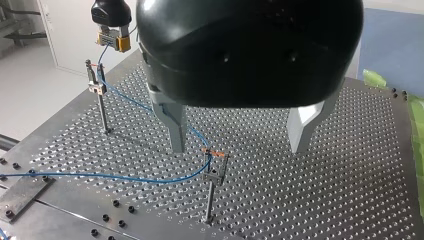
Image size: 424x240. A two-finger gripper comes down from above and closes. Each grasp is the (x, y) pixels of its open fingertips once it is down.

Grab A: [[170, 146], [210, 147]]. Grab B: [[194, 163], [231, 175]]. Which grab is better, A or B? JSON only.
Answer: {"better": "B", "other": "misses"}

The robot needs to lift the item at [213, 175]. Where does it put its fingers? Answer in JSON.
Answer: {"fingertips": [[191, 170], [237, 165]]}

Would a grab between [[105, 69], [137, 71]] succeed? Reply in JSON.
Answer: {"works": false, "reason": "misses"}

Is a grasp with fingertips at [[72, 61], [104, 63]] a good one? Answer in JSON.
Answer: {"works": false, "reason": "misses"}

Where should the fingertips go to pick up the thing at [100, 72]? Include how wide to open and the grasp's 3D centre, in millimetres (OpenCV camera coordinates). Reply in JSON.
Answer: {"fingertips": [[79, 74], [112, 76]], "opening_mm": 61, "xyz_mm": [-223, -97, 574]}

